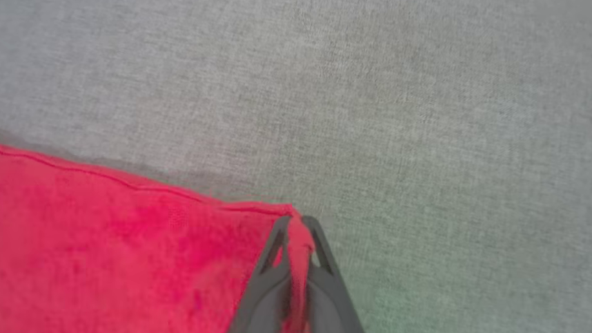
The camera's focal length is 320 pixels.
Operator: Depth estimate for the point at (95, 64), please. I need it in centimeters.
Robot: 15.7
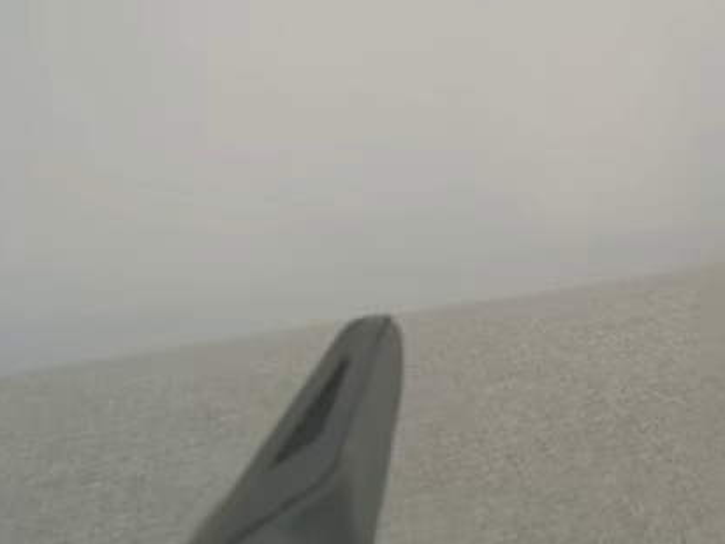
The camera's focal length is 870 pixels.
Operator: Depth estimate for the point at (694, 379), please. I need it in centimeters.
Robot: 28.8
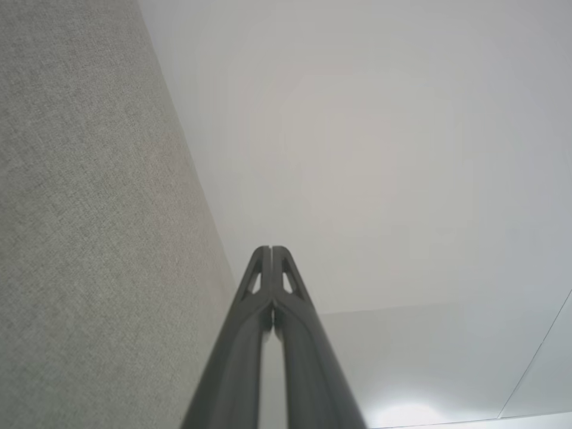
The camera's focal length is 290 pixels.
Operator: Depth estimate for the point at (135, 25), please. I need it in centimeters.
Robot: 28.0
